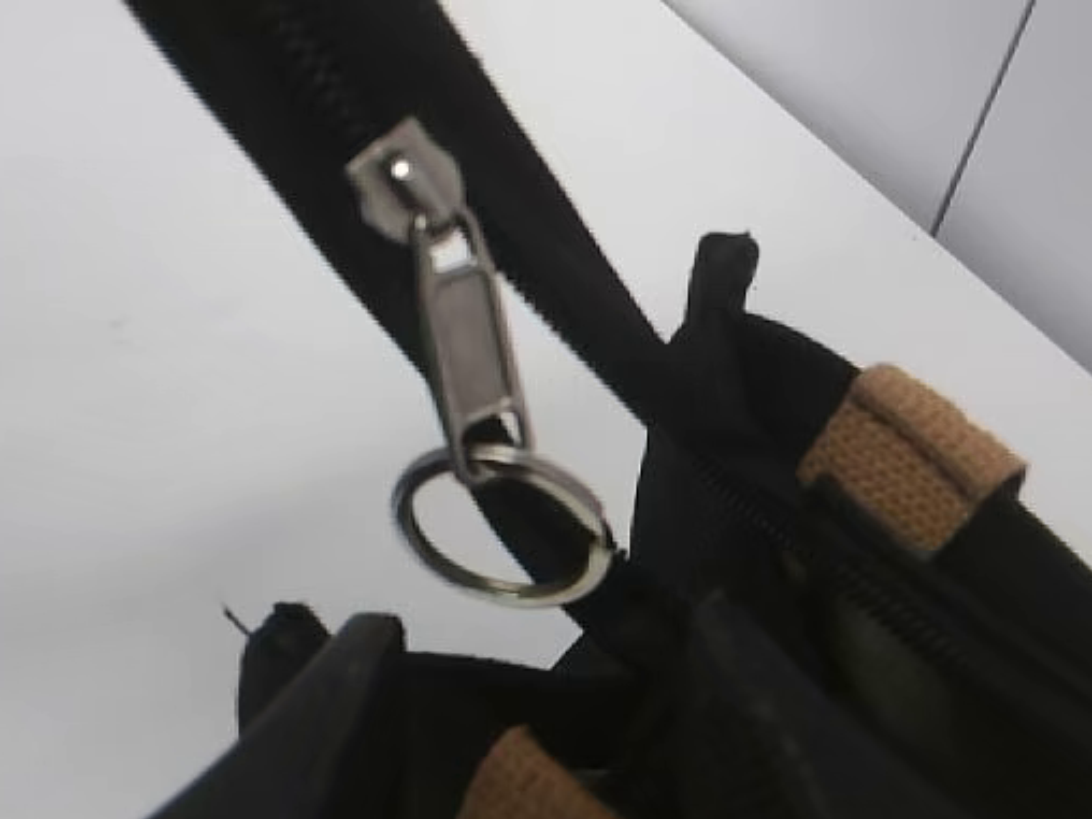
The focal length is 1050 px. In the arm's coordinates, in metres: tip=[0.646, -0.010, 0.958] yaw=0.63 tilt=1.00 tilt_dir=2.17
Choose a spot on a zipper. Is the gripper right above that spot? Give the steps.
Zipper: at (332, 130)
Spot straight below the gripper: (545, 725)
Gap right in the image ~ -0.021 m
Gap up in the image ~ 0.028 m
Image right, in the arm's axes = (cos(yaw), sin(yaw)) = (cos(0.63), sin(0.63)) = (0.808, 0.589)
Image up, in the arm's axes = (-sin(yaw), cos(yaw)) = (-0.589, 0.808)
Move = gap right * image right + gap up * image up = -0.021 * (0.808, 0.589) + 0.028 * (-0.589, 0.808) = (-0.033, 0.010) m
Goal = tip + move = (0.646, -0.010) + (-0.033, 0.010) = (0.613, 0.000) m
Distance to move = sqrt((-0.033)**2 + 0.010**2) = 0.034 m
Lined up (within 0.02 m)? 0.034 >= 0.02, so no
